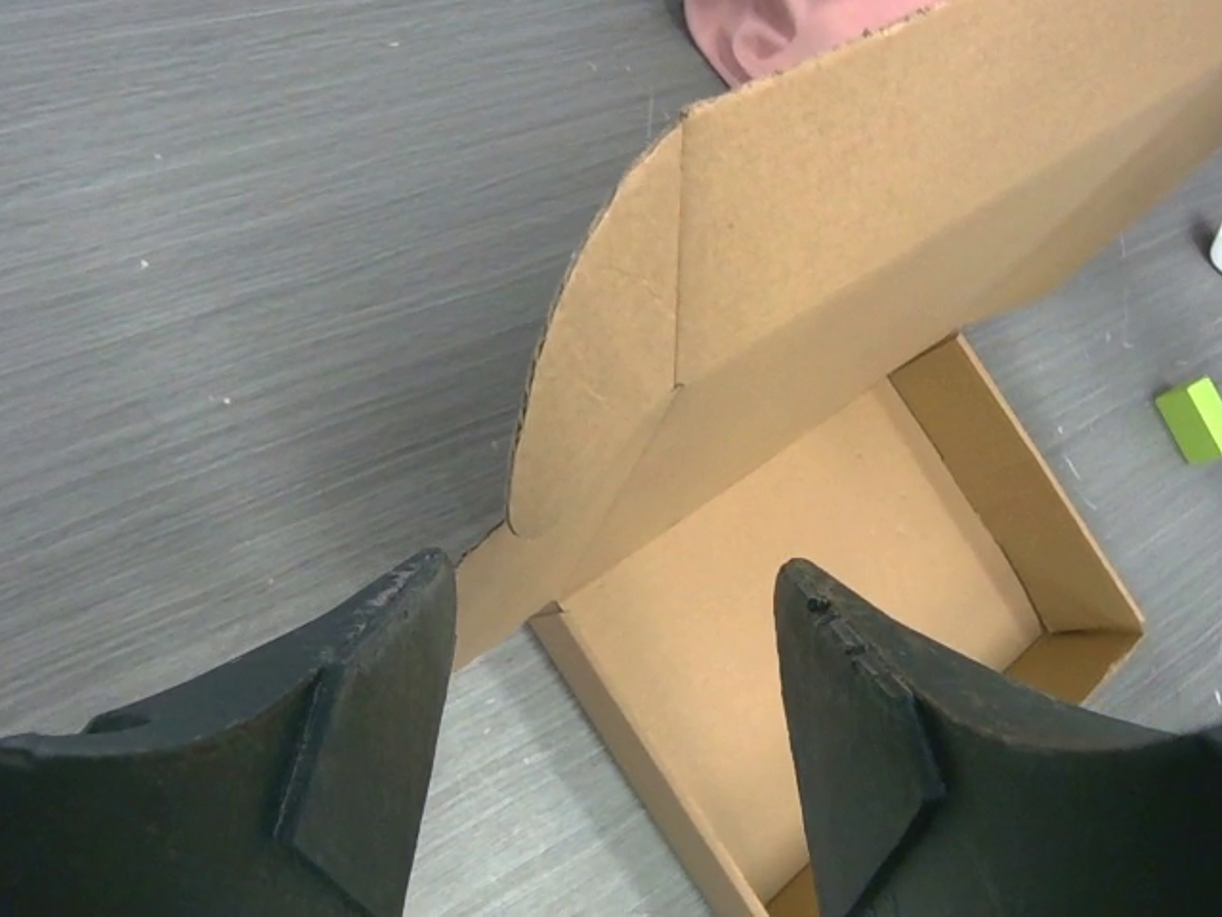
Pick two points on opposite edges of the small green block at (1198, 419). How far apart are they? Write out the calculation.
Actual size ≈ 5.4 cm
Edge pixels: (1181, 386), (1219, 458)
Size in the image = √((1219 - 1181)² + (458 - 386)²) = 81 px
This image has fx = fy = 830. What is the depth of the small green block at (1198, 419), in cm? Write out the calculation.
Depth = focal length · actual size / size in the image = 830 · 5.4 / 81 = 55.3 cm
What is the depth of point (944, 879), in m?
0.070
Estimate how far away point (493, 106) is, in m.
0.442
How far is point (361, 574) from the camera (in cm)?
36.9
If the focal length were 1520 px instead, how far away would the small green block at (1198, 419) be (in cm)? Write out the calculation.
Depth = focal length · actual size / size in the image = 1520 · 5.4 / 81 = 101.3 cm
